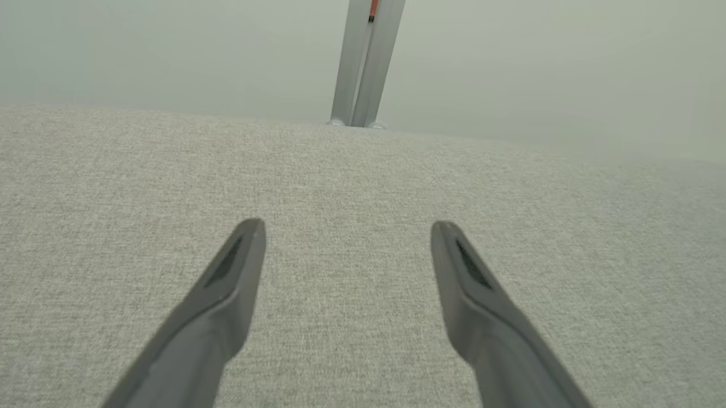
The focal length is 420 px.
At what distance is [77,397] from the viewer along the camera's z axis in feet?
0.425

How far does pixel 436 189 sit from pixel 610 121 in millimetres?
672

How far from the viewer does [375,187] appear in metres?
0.272

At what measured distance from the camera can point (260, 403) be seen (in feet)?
0.465

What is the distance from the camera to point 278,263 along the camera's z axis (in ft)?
0.645

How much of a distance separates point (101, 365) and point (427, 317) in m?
0.132

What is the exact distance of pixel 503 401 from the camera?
0.067 meters

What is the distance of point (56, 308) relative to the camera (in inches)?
6.04

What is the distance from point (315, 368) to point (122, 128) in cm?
23.2

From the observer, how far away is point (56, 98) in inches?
22.12

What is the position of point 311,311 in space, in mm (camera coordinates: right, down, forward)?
(-22, 46, 178)

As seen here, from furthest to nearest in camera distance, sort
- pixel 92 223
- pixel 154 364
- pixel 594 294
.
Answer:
1. pixel 594 294
2. pixel 92 223
3. pixel 154 364

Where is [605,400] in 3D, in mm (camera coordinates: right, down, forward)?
(100, 81, 174)

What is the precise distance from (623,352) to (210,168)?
0.792ft

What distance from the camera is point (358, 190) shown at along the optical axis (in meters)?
0.263

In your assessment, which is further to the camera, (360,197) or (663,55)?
(663,55)

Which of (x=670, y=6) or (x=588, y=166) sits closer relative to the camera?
(x=588, y=166)
